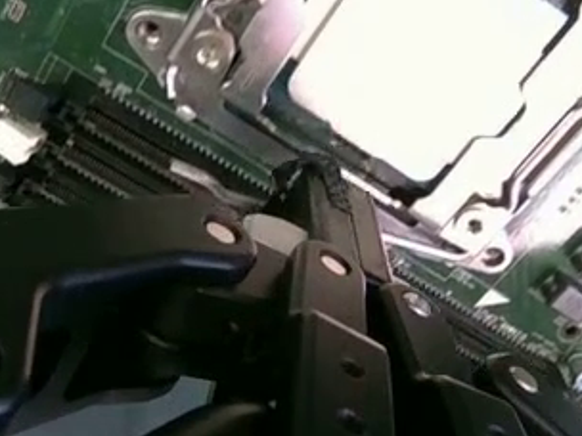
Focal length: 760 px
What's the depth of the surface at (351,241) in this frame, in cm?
I'd say 13.6 cm.

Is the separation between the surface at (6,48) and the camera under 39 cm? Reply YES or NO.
YES

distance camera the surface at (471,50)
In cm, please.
That's 15.5 cm.

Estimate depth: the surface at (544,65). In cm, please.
Its depth is about 15.8 cm.

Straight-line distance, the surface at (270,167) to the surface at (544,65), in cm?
About 6.1 cm, straight-line.

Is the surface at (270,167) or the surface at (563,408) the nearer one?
The surface at (563,408) is in front.

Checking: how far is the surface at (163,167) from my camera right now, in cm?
Maybe 17.2 cm.

